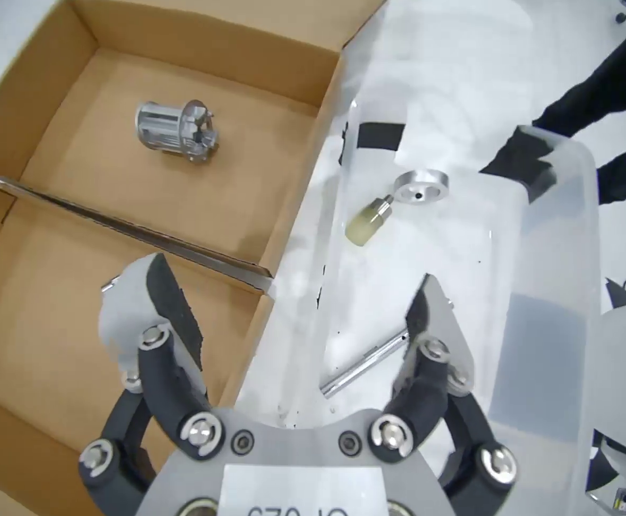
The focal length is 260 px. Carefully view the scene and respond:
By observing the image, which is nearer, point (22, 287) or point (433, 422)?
point (433, 422)

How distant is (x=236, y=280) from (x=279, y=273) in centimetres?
6.6

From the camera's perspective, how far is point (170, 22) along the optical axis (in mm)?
242

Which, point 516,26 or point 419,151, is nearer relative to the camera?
point 419,151

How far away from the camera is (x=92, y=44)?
276 millimetres

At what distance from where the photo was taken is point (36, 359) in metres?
0.214

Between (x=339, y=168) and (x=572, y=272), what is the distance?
297 mm

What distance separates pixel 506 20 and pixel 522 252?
14.08 inches

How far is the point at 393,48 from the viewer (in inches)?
12.85

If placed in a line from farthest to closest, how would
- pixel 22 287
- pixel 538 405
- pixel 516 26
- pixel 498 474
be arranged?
pixel 516 26, pixel 538 405, pixel 22 287, pixel 498 474

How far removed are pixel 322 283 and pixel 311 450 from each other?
20.2 centimetres

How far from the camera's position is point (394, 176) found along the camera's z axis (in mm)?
289

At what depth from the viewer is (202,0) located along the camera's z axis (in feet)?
0.772

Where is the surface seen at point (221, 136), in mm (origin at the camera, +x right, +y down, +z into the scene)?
(-102, -135, 277)

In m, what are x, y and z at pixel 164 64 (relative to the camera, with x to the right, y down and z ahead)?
(-0.178, -0.234, 0.288)

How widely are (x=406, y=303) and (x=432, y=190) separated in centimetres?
11.5

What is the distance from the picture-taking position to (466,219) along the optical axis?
0.288 m

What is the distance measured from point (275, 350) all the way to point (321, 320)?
0.054 metres

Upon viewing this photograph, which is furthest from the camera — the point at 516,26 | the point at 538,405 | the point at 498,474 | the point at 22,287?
the point at 516,26

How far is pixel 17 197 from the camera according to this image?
0.777ft

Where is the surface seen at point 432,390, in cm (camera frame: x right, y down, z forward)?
(3.4, 3.8, 7.2)

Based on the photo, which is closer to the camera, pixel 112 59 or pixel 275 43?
pixel 275 43

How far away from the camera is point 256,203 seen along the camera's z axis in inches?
10.48
